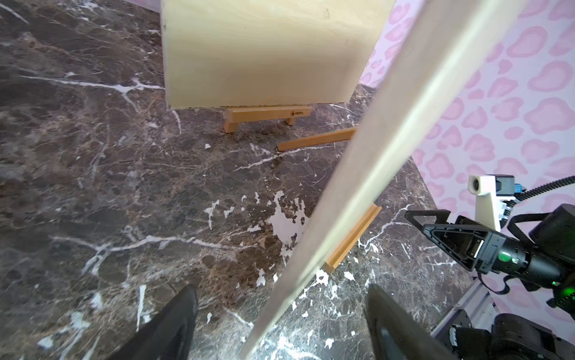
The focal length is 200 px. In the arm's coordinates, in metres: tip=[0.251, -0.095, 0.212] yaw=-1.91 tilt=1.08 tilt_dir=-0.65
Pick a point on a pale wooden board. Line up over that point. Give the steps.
Pale wooden board: at (250, 53)
Going straight down, the gripper lands at: (281, 293)
Gap right in the image ≈ -0.008 m
Gap up in the image ≈ 0.290 m
Image right, in the arm's axes = (cos(yaw), sin(yaw)) = (cos(-1.91), sin(-1.91)) = (-0.333, -0.943)
Image up, in the arm's axes = (-sin(yaw), cos(yaw)) = (0.943, -0.333)
Move = gap right · image right + gap up · image up = -0.008 · (-0.333, -0.943) + 0.290 · (0.943, -0.333) = (0.276, -0.089) m
Goal = tip + move = (0.251, -0.095) + (0.276, -0.089) = (0.527, -0.184) m
Distance to move = √(0.276² + (-0.089)²) = 0.290 m
Lined up to begin with (within 0.02 m)? 0.290 ≥ 0.02, so no
